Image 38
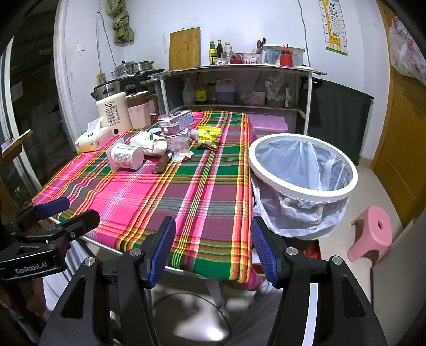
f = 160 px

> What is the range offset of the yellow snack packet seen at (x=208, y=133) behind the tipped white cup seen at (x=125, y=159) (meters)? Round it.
0.05 metres.
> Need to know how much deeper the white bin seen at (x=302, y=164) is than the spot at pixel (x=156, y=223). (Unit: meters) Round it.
0.19 metres.
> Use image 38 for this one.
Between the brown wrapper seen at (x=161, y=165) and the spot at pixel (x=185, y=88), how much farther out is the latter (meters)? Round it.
0.92 metres.
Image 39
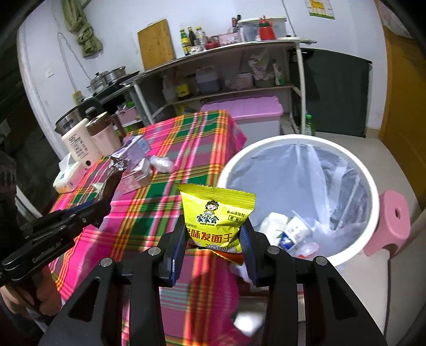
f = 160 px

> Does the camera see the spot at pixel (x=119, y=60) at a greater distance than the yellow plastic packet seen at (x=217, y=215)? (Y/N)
Y.
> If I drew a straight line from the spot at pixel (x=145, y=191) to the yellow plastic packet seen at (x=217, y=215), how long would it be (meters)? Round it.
0.22 metres.
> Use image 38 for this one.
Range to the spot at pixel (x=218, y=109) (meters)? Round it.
1.36 metres.
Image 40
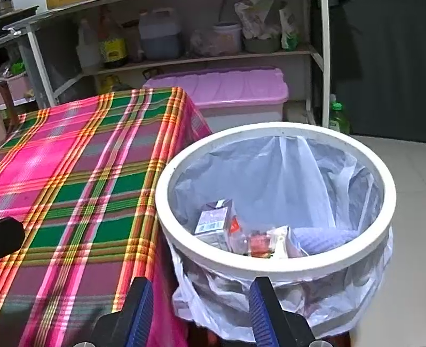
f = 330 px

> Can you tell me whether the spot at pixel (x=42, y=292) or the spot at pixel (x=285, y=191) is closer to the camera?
The spot at pixel (x=42, y=292).
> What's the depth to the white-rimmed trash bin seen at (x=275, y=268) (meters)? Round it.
0.23 metres.
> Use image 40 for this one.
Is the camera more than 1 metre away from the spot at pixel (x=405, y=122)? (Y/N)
Y.
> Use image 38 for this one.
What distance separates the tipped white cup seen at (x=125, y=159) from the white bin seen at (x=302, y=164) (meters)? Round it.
0.43 metres.
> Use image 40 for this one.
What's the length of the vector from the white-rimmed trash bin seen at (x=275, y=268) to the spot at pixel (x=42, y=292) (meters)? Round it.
0.19 metres.
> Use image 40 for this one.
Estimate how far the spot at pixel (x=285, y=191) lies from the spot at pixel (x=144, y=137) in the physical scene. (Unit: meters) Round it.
0.21 metres.
